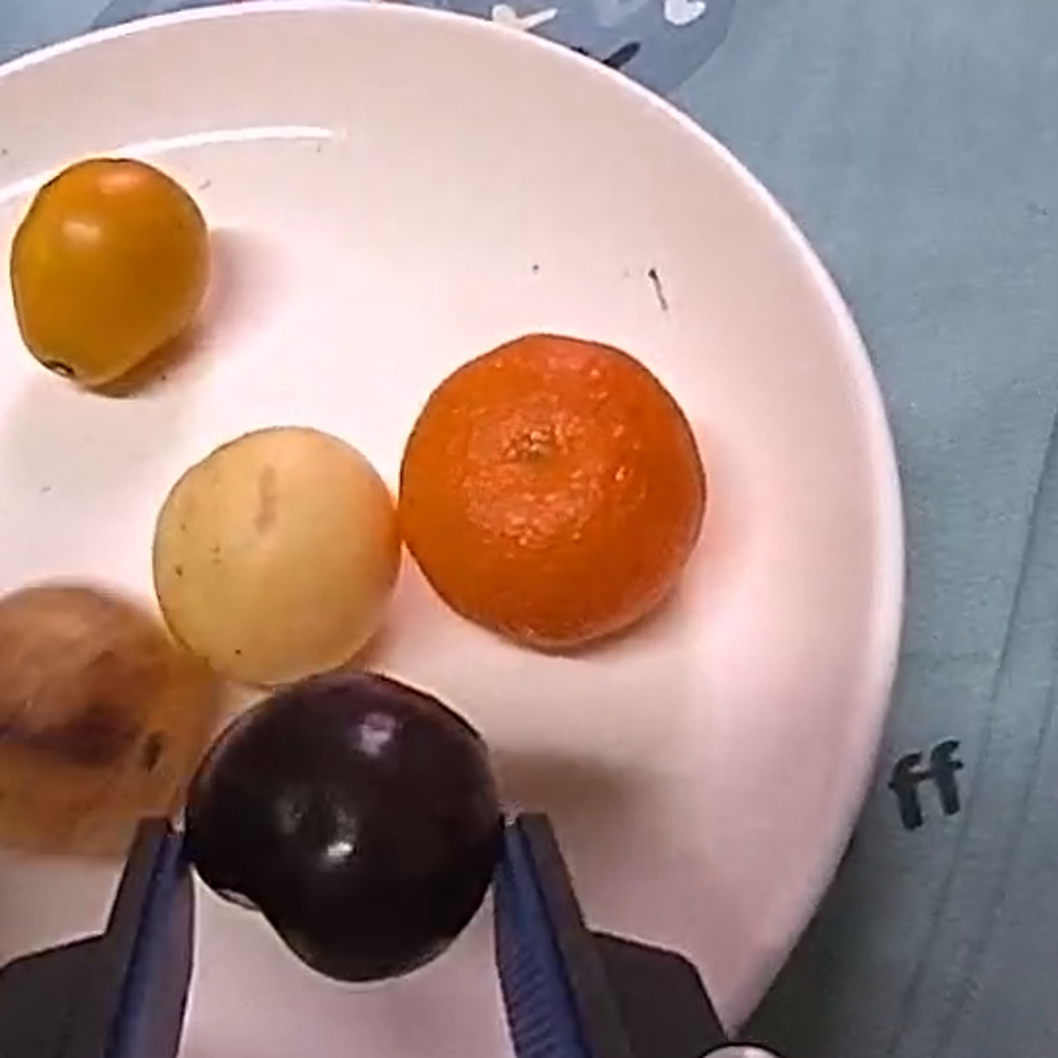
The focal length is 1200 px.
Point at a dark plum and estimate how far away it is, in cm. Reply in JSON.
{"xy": [350, 830], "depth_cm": 10.6}
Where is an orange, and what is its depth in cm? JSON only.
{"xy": [549, 518], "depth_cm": 16.1}
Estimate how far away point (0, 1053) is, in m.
0.083
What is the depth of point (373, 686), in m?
0.118
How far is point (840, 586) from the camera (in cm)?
15.2
